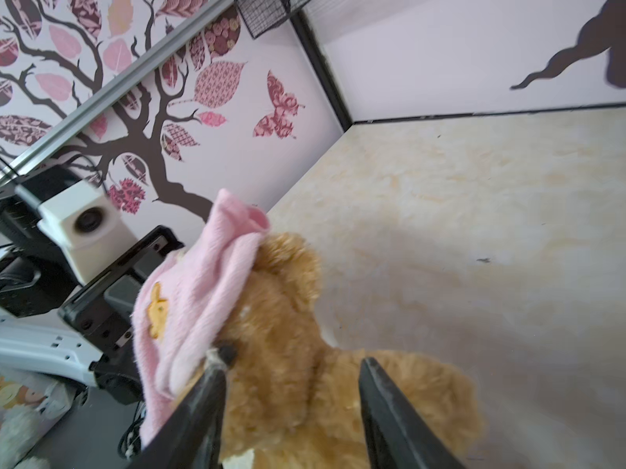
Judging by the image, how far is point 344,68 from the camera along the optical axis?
75.7 cm

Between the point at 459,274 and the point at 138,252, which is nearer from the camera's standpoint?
the point at 138,252

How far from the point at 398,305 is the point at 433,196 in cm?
20.2

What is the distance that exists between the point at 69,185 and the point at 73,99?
0.554 m

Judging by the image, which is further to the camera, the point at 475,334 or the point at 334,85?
the point at 334,85

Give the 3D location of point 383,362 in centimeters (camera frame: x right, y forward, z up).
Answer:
(3.4, 13.7, -6.0)

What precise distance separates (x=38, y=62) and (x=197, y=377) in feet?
2.350

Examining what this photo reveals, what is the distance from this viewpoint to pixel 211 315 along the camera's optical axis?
123 mm

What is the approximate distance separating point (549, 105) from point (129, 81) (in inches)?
32.18

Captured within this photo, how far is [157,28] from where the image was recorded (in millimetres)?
553

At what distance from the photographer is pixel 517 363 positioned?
0.276m

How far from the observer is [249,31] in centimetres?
65.8

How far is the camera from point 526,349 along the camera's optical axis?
0.280m

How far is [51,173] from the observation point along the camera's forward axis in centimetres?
15.4

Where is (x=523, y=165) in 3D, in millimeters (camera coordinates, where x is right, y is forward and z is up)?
(312, 418, 98)

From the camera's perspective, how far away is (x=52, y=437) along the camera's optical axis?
1.892 feet

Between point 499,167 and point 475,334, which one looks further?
point 499,167
